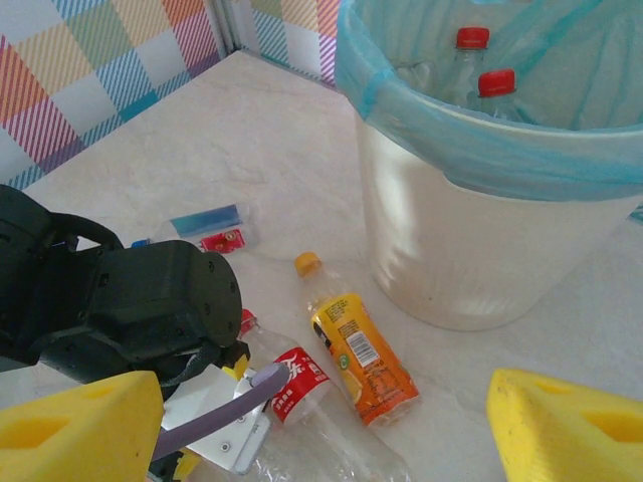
Find the depth of the Coca-Cola bottle at 302,386. Answer in a sentence. -> The z-distance from the camera to the Coca-Cola bottle at 302,386 is 36.6 centimeters.
Say which of the orange-labelled bottle at 362,355 and the bin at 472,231 is closer to the gripper's fingertips. Answer in a sentence. -> When the orange-labelled bottle at 362,355 and the bin are compared by distance to the fingertips, the closer is the bin.
On which side, left or right, of the fingers is the Coca-Cola bottle at 302,386? Answer in a sentence. -> Relative to my fingers, the Coca-Cola bottle at 302,386 is on my left.
